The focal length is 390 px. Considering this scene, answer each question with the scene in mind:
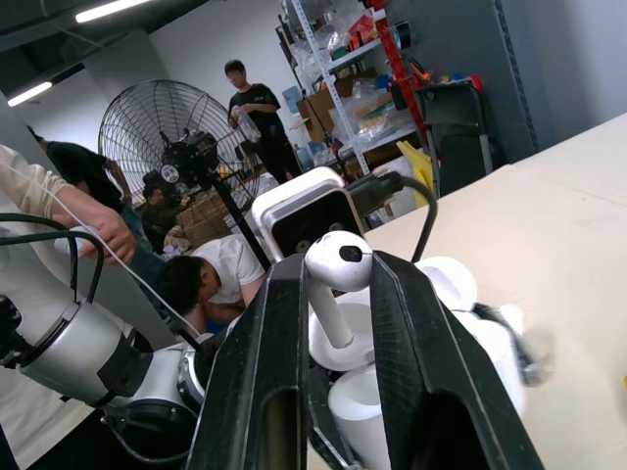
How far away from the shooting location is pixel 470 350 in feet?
0.207

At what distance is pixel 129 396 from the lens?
0.948 feet

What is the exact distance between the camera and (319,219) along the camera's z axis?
0.184 metres

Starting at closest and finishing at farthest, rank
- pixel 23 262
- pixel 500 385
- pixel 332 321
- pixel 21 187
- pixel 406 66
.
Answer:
pixel 500 385 → pixel 332 321 → pixel 23 262 → pixel 21 187 → pixel 406 66

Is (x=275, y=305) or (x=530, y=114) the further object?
(x=530, y=114)

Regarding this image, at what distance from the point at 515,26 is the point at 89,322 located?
3.340 ft

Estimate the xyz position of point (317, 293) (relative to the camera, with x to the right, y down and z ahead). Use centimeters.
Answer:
(0.4, 2.1, 12.9)

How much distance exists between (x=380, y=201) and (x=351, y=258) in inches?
4.13

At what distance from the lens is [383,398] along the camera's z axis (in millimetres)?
74

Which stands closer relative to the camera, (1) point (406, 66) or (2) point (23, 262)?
(2) point (23, 262)

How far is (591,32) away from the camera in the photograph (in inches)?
35.96

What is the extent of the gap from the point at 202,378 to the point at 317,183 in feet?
0.648

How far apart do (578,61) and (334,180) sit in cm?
111.2

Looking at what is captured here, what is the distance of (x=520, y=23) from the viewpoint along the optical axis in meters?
0.873

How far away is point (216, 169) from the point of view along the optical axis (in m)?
1.071

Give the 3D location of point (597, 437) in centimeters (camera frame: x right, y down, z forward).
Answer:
(17.8, 12.7, 23.2)

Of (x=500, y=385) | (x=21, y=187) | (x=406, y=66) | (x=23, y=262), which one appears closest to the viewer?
(x=500, y=385)

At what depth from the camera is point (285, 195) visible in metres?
0.185

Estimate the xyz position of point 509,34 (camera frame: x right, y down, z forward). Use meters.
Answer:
(0.464, -0.449, 0.873)

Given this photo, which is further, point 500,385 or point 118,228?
point 118,228

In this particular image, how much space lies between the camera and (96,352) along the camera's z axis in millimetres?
273

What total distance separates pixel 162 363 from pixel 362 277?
0.273 metres

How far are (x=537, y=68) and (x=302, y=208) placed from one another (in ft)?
3.264
